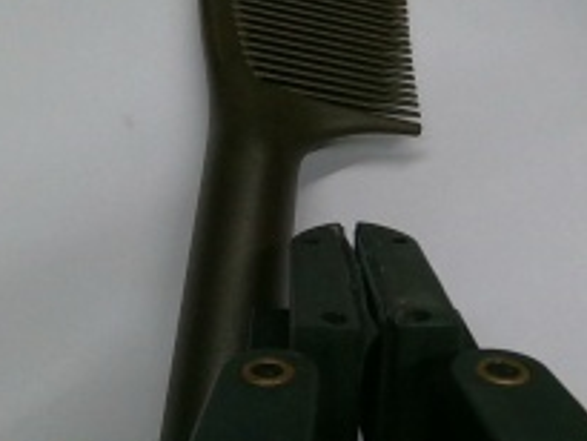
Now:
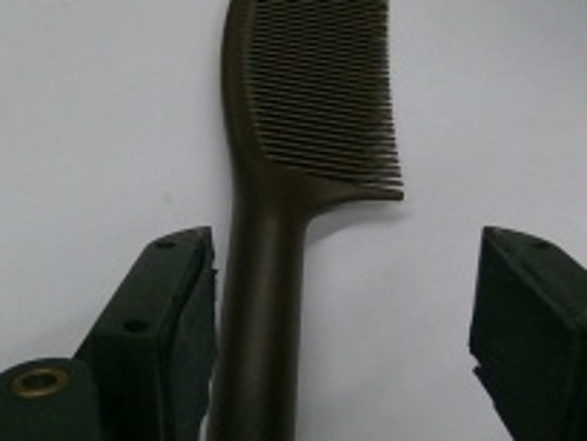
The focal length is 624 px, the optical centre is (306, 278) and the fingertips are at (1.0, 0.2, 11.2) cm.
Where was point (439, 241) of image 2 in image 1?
[458, 188]
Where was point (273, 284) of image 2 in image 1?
[256, 230]
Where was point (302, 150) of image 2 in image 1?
[297, 67]
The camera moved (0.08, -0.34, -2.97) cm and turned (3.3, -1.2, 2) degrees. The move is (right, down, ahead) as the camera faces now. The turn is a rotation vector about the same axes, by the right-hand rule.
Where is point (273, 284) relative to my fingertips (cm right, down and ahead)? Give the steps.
Same point in image 1: (256, 230)
Lens distortion: small
Without the rotation = (256, 230) rotated by (-3.3, 1.2, -2) degrees = (268, 268)
Shift in y = 268 - 284 = -16 px
Pixels from centre = 268 - 278 = -10 px
Depth = (focal length * move down - pixels from centre * move ahead) / shift = (624 * (-0.34) - (-10) * (-2.97)) / (-16) = (-212.16 - 29.7) / (-16) = -241.86 / (-16) = 15.1 cm
Right of the camera = (x - centre x) * depth / focal length = (273 - 306) * 15.1 / 624 = -0.8 cm
Down from the camera = (y - centre y) * depth / focal length = (284 - 278) * 15.1 / 624 = 0.1 cm
From the fingertips = (right, down, depth) - fingertips = (-0.8, 0.1, 15.1) - (1.0, 0.2, 11.2) = (-1.8, -0.1, 3.9) cm
Would the fingertips close on that exact spot? no
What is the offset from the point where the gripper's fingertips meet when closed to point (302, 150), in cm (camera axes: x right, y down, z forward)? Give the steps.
Same point in image 1: (297, 67)
Lens distortion: small
Without the rotation = (297, 67) rotated by (-3.3, 1.2, -2) degrees = (304, 107)
Shift in y = 107 - 150 = -43 px
Pixels from centre = 107 - 278 = -171 px
Depth = (focal length * move down - pixels from centre * move ahead) / shift = (624 * (-0.34) - (-171) * (-2.97)) / (-43) = (-212.16 - 507.87) / (-43) = -720.03 / (-43) = 16.7 cm
Right of the camera = (x - centre x) * depth / focal length = (302 - 306) * 16.7 / 624 = -0.1 cm
Down from the camera = (y - centre y) * depth / focal length = (150 - 278) * 16.7 / 624 = -3.4 cm
From the fingertips = (right, down, depth) - fingertips = (-0.1, -3.4, 16.7) - (1.0, 0.2, 11.2) = (-1.1, -3.6, 5.5) cm
Would the fingertips close on that exact spot? no
